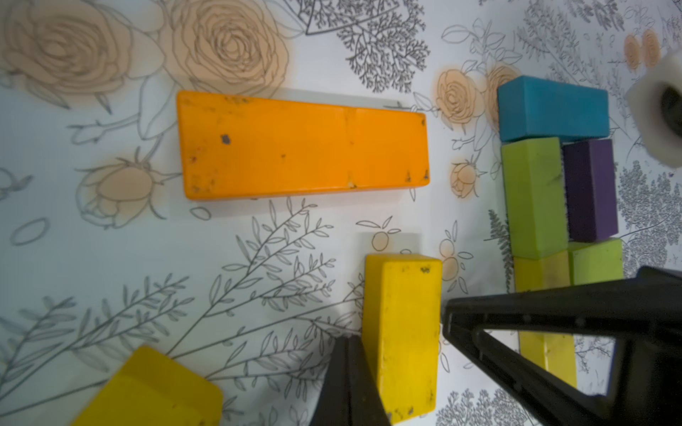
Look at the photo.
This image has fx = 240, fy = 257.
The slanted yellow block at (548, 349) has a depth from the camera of 13.1 cm.
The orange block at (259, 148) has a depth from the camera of 7.4 cm.
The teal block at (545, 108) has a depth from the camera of 13.0 cm.
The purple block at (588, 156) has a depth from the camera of 15.1 cm.
